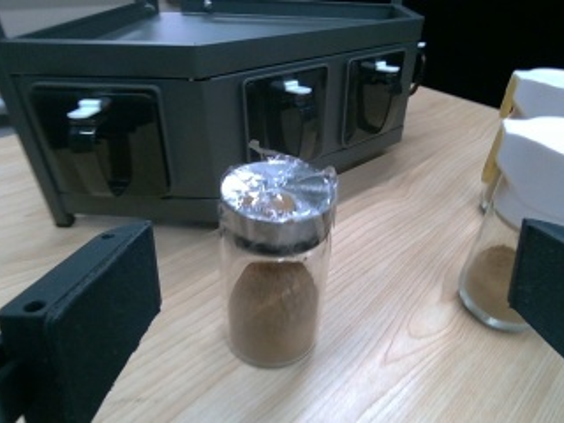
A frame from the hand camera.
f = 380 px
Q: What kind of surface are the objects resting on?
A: They are resting on a light surface with a wood-grain look.
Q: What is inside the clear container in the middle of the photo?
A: A brown powder is inside the clear container.
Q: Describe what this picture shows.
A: A clear jar of brown powder with a shiny silver top stands between two dark gripper fingers, with a dark rack behind it and white-topped containers to the right.
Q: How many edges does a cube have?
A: A cube has twelve edges.
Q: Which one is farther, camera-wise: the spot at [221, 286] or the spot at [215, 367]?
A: The spot at [221, 286]
